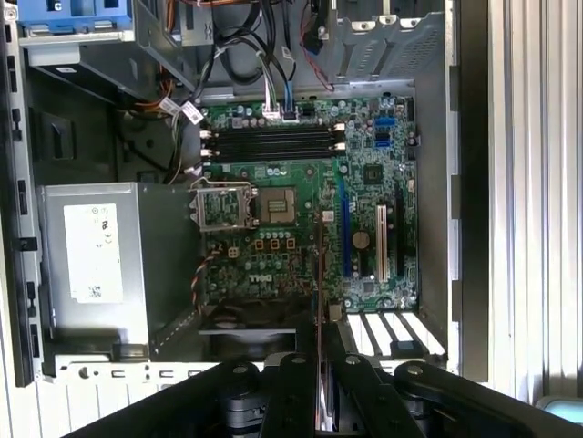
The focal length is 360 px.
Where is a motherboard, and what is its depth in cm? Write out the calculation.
Location: (329, 169)
Endpoints: (192, 203), (415, 203)
Span in the image = 415 - 192 = 223 px
Actual span ≈ 24.7 cm
Depth = focal length * actual span / span in the image = 360 * 24.7 / 223 = 39.9 cm
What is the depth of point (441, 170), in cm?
28.5
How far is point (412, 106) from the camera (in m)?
0.395
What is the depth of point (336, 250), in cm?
41.5
